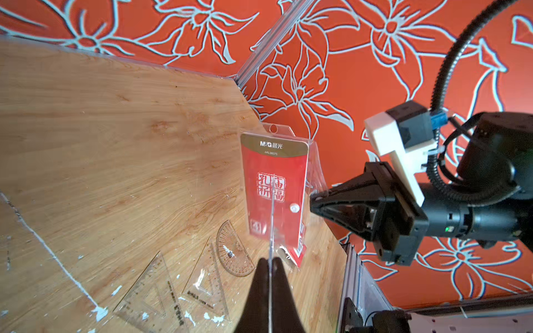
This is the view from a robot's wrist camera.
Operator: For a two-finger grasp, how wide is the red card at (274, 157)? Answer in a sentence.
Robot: In reality, the red card at (274, 157) is 2.8 in wide.
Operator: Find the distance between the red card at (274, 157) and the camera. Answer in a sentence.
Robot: The camera's distance to the red card at (274, 157) comes out to 7.9 in.
